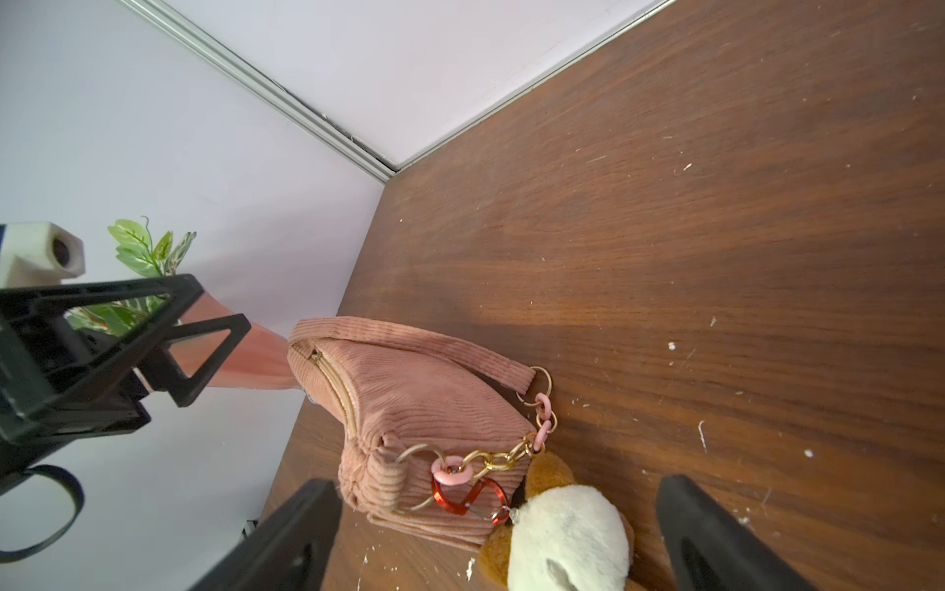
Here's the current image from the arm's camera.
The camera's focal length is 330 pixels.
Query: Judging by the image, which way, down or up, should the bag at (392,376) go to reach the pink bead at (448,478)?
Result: down
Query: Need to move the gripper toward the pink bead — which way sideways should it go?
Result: left
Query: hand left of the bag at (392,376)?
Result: no
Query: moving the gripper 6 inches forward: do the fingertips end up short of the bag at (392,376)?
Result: no
